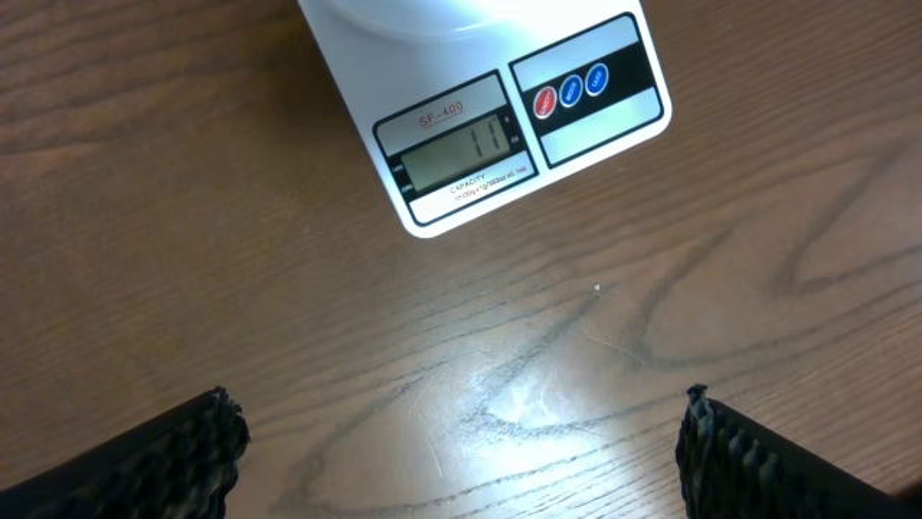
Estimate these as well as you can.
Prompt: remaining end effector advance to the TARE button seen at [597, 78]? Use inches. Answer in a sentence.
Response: The TARE button seen at [597, 78] lies ahead of the gripper tips, along the gripper axis, by 7.0 in.

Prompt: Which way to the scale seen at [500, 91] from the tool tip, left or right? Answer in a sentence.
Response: Relative to the end effector, the scale seen at [500, 91] falls on the right.

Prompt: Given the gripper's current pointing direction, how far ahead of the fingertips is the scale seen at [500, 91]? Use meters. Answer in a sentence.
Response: To be level with the scale seen at [500, 91], the gripper must still advance 0.169 m.

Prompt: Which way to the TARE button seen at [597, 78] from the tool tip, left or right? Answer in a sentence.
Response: The TARE button seen at [597, 78] lies to the gripper's right.

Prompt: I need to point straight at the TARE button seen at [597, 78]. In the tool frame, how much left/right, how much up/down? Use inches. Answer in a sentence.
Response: The sideways and vertical offset from the gripper's axis to the TARE button seen at [597, 78] is 2.6 in to the right and 2.0 in up.

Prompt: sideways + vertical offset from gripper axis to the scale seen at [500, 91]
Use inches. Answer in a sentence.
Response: To line the gripper up with the scale seen at [500, 91] in its own frame, it should move 0.7 in to the right and 1.8 in up.

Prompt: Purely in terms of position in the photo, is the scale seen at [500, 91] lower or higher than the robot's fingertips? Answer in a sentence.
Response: The scale seen at [500, 91] is higher in the photo.

